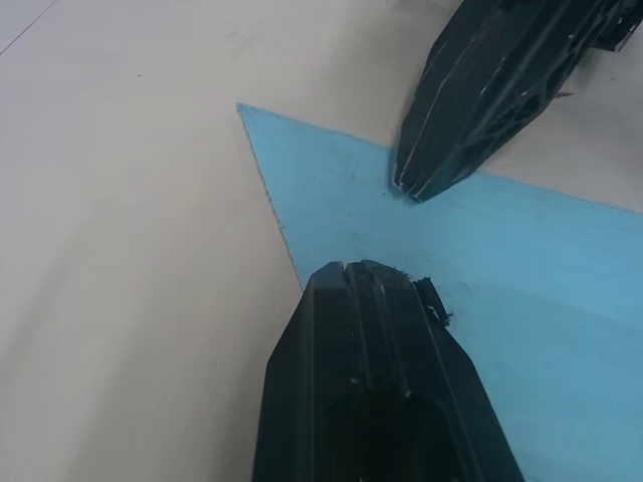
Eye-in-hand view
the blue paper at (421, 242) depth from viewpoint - 98 millimeters
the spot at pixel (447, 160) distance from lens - 94 millimeters
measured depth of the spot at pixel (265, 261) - 99 millimeters
